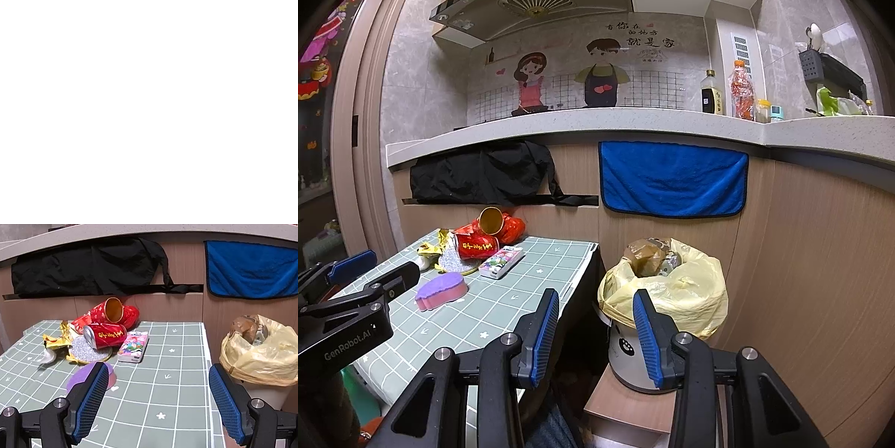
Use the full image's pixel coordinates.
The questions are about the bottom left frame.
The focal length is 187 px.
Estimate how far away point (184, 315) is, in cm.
59.3
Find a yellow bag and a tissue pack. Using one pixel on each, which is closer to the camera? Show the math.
Yellow bag: pixel (263, 350), depth: about 37.6 cm
Tissue pack: pixel (133, 346), depth: about 42.8 cm
Depths: 37.6 < 42.8
Closer: yellow bag
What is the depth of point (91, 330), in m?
0.401
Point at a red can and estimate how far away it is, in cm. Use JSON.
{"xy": [105, 335], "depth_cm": 41.7}
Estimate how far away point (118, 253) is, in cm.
53.2
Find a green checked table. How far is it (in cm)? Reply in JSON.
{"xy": [157, 399], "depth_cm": 30.6}
